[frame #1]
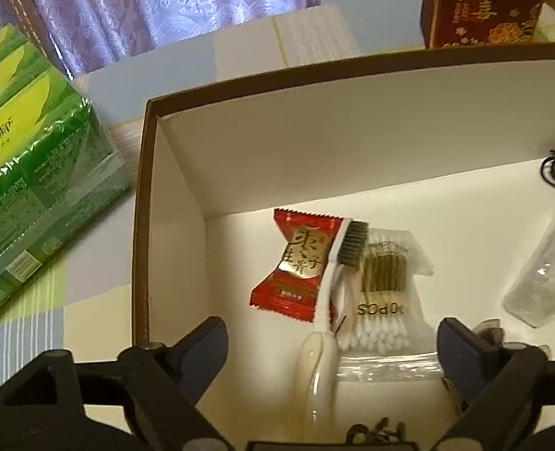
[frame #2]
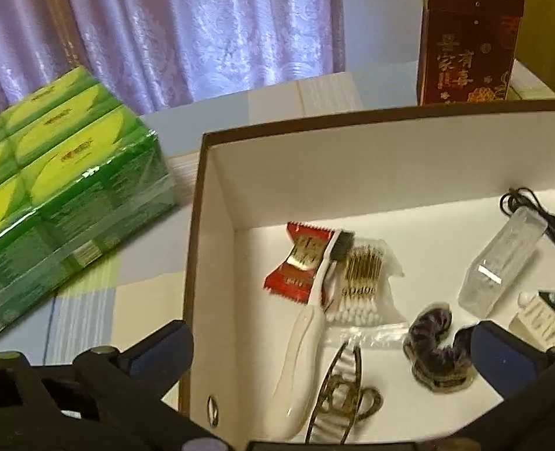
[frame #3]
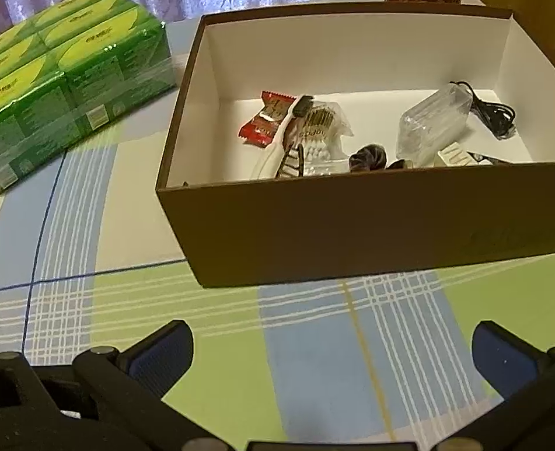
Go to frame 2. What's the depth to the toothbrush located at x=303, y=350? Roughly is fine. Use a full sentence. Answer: The photo places the toothbrush located at x=303, y=350 at a depth of 320 millimeters.
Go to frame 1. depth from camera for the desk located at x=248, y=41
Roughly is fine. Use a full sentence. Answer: From where the picture was taken, the desk located at x=248, y=41 is about 432 millimeters away.
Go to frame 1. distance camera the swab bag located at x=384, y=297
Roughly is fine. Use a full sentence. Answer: The scene depth at the swab bag located at x=384, y=297 is 233 millimeters.
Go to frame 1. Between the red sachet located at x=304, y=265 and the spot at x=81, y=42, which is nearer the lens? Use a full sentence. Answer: Weighing the spot at x=81, y=42 against the red sachet located at x=304, y=265 for camera distance, the nearer is the red sachet located at x=304, y=265.
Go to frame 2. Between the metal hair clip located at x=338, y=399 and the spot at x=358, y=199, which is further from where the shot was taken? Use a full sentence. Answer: Checking the spot at x=358, y=199 against the metal hair clip located at x=338, y=399, the farther from the camera turns out to be the spot at x=358, y=199.
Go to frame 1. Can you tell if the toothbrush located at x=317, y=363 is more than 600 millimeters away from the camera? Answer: No
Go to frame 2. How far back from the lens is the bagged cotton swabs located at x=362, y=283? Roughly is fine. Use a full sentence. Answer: From the lens, the bagged cotton swabs located at x=362, y=283 are about 323 millimeters away.
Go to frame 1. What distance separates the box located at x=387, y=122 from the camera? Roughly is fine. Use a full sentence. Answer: From where the picture was taken, the box located at x=387, y=122 is about 252 millimeters away.
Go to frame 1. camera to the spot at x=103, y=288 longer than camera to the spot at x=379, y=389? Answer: Yes
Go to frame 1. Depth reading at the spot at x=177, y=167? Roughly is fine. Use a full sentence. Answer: In camera coordinates, the spot at x=177, y=167 has a depth of 255 millimeters.
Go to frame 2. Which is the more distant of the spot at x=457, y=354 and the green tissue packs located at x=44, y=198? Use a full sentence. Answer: Of the spot at x=457, y=354 and the green tissue packs located at x=44, y=198, the camera is farther from the green tissue packs located at x=44, y=198.
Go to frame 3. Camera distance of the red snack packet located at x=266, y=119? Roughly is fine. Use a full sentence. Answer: Looking through the camera, the red snack packet located at x=266, y=119 is about 430 millimeters away.
